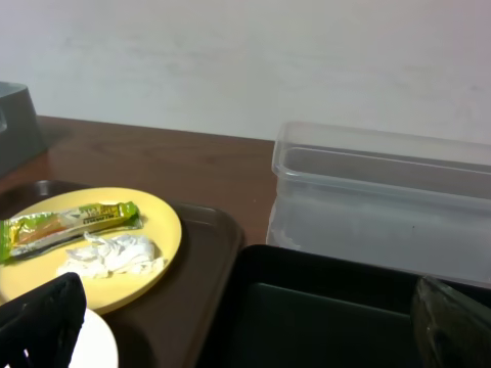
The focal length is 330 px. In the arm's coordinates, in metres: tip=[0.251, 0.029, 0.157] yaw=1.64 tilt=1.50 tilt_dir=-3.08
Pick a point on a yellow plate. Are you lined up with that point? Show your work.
Yellow plate: pixel (4, 281)
Where the gripper would land, going straight down: below the image
Gap right in the image: about -0.210 m
Gap up in the image: about 0.147 m
Image right, in the arm's axes = (cos(yaw), sin(yaw)) = (cos(1.64), sin(1.64)) = (-0.069, 0.998)
Image up, in the arm's axes = (-sin(yaw), cos(yaw)) = (-0.998, -0.069)
Move = gap right * image right + gap up * image up = -0.210 * (-0.069, 0.998) + 0.147 * (-0.998, -0.069) = (-0.132, -0.220) m
New position = tip + move = (0.251, 0.029) + (-0.132, -0.220) = (0.119, -0.191) m
Distance to move = sqrt((-0.132)^2 + (-0.220)^2) = 0.257 m
Lined up (within 0.02 m)? 0.257 >= 0.02, so no
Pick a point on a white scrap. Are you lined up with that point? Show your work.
White scrap: pixel (122, 255)
Where the gripper would land, going straight down: below the image
Gap right in the image: about -0.113 m
Gap up in the image: about 0.175 m
Image right, in the arm's axes = (cos(yaw), sin(yaw)) = (cos(1.64), sin(1.64)) = (-0.069, 0.998)
Image up, in the arm's axes = (-sin(yaw), cos(yaw)) = (-0.998, -0.069)
Move = gap right * image right + gap up * image up = -0.113 * (-0.069, 0.998) + 0.175 * (-0.998, -0.069) = (-0.167, -0.125) m
New position = tip + move = (0.251, 0.029) + (-0.167, -0.125) = (0.084, -0.096) m
Distance to move = sqrt((-0.167)^2 + (-0.125)^2) = 0.209 m
Lined up (within 0.02 m)? 0.209 >= 0.02, so no
